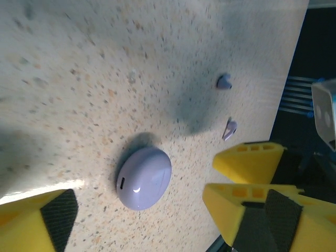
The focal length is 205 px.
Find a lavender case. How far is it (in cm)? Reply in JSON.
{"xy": [142, 178], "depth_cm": 14.2}
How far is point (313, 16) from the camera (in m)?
0.664
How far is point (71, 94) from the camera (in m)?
0.106
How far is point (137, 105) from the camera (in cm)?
14.7
